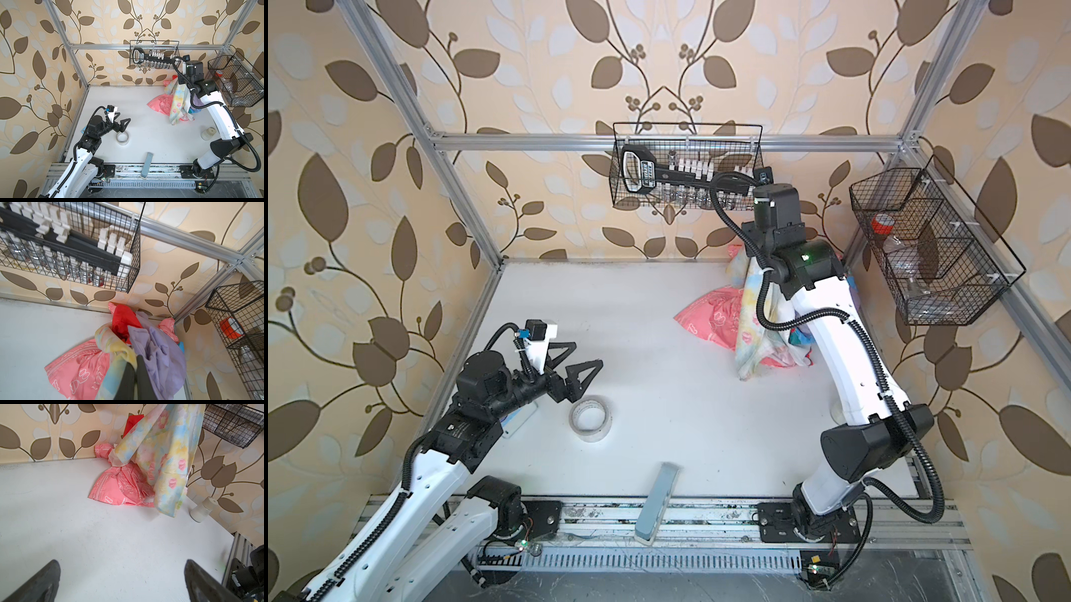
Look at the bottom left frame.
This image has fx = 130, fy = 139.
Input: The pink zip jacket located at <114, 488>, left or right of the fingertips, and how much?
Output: Left 2.7 cm.
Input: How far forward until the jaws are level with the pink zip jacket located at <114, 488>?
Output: 38.8 cm.
